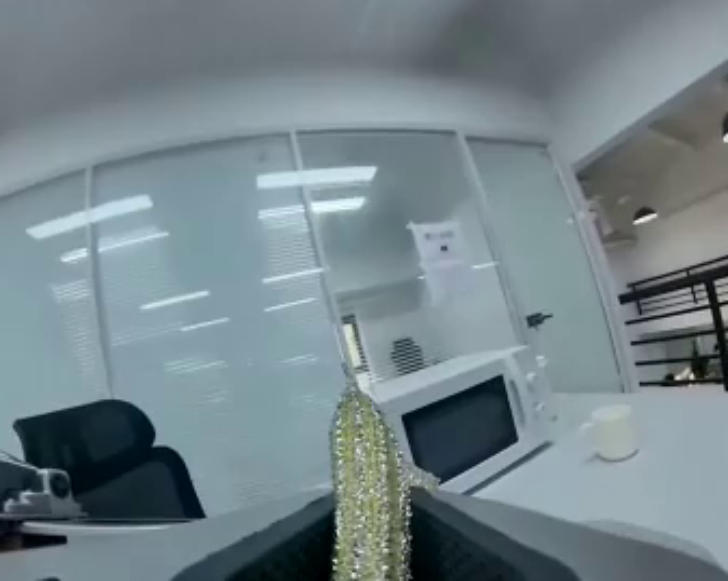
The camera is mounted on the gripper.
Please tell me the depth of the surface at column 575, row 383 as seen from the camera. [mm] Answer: That's 1906 millimeters.
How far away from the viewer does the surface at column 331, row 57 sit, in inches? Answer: It's 76.0 inches away.
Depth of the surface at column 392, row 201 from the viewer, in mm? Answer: It's about 1814 millimeters away.
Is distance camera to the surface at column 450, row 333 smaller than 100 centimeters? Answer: no
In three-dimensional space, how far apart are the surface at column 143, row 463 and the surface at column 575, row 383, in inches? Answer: Around 92.7 inches, point to point.
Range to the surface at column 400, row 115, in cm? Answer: I'd estimate 195.7 centimeters.
